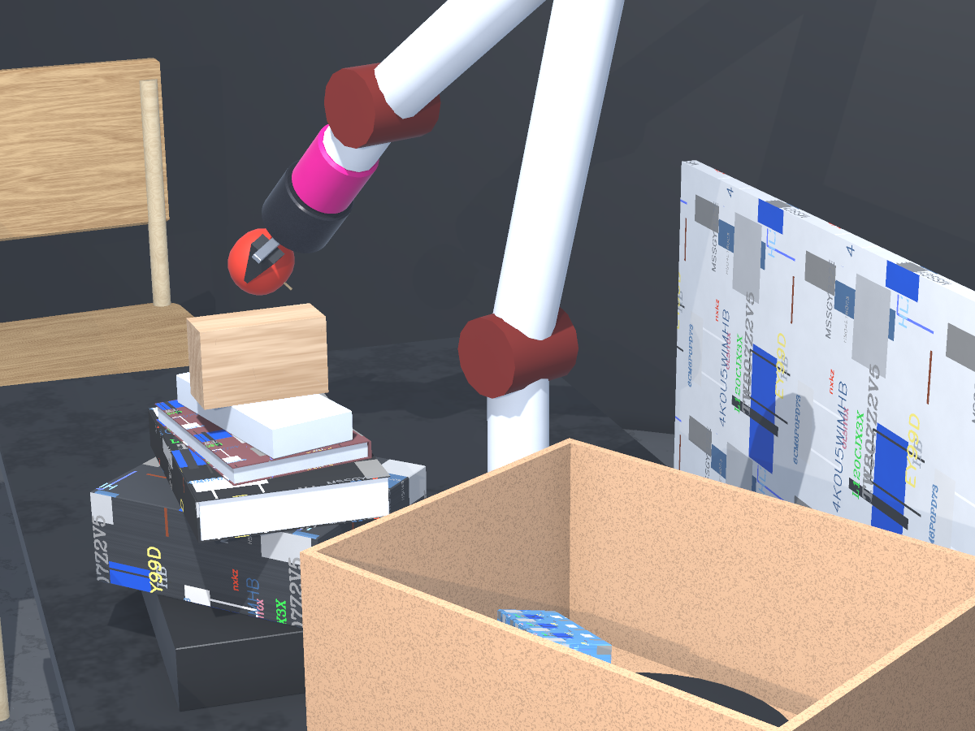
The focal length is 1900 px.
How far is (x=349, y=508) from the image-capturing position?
1475 millimetres

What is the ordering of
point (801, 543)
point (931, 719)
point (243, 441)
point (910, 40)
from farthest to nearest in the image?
point (910, 40) → point (243, 441) → point (801, 543) → point (931, 719)

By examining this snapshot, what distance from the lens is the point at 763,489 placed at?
7.535 feet

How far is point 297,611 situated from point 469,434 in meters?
0.594

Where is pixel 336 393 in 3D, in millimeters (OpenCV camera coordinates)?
(-173, 32, 2178)

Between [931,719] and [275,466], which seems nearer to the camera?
[931,719]

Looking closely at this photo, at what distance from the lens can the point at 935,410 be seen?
190.1 cm

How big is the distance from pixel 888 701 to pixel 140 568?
0.644m

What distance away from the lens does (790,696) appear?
1.449 metres

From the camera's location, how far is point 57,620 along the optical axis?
1.619 meters

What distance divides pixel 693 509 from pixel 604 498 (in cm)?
8.8

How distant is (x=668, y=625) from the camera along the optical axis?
1.514 metres

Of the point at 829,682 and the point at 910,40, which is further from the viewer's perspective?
the point at 910,40

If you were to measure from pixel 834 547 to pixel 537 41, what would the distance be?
236.4 cm

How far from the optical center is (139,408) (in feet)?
7.005

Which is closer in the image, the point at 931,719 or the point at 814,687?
the point at 931,719

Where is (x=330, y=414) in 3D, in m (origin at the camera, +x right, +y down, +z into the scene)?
(-0.123, 0.039, 1.491)

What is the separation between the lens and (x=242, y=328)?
1497 mm

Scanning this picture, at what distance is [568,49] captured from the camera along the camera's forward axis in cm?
152.7

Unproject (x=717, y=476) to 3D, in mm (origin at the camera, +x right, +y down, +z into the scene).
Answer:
(293, 141, 2419)

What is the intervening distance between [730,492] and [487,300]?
2398 mm

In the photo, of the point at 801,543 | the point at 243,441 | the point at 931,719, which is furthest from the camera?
the point at 243,441

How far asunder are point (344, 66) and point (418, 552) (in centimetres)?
247.2
